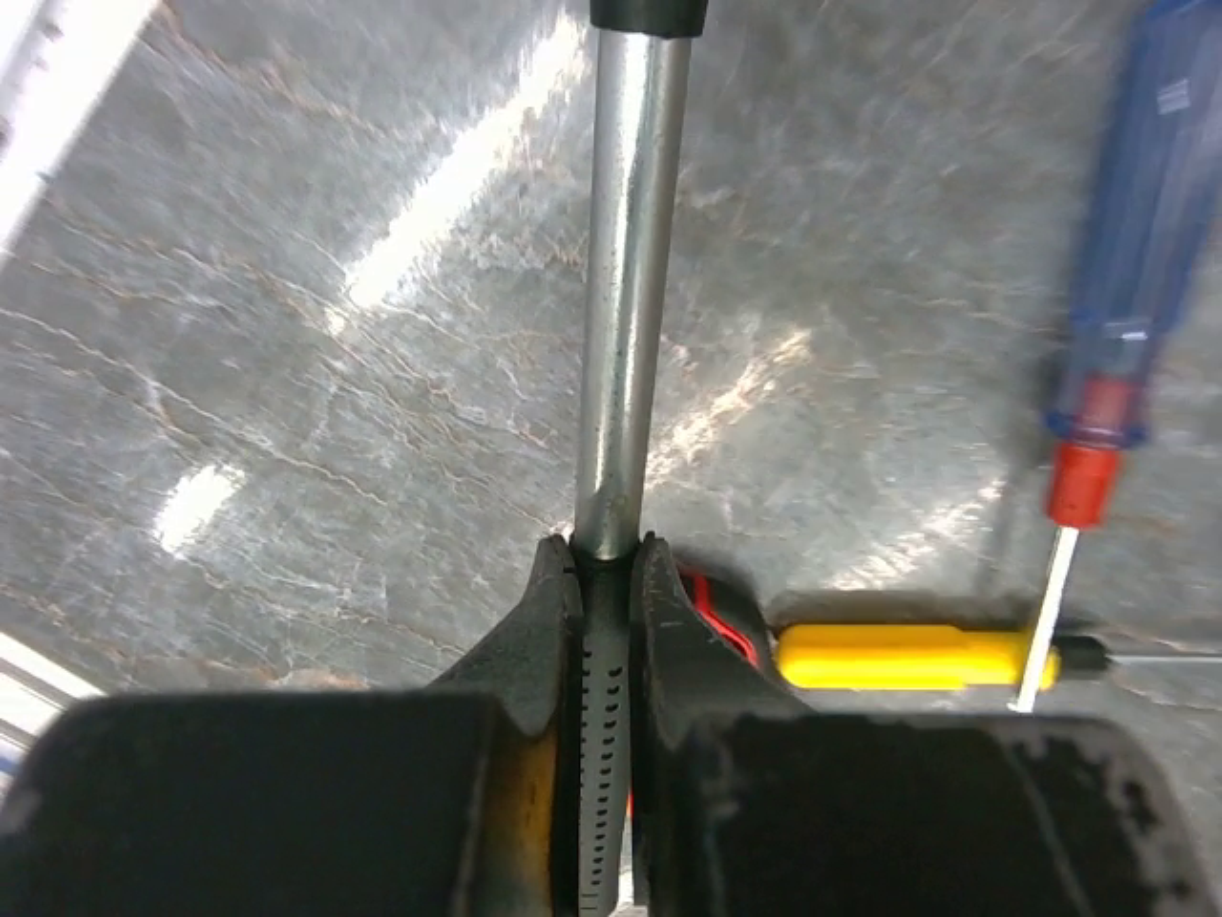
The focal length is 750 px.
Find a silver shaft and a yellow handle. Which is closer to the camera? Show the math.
Silver shaft: pixel (642, 67), depth ≈ 8.9 cm
Yellow handle: pixel (833, 658), depth ≈ 22.5 cm
Comparison: 8.9 < 22.5
Answer: silver shaft
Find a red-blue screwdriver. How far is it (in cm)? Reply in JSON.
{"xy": [1159, 163], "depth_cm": 15.6}
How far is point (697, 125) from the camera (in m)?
0.168
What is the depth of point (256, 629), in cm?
24.6
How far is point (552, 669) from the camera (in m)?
0.083
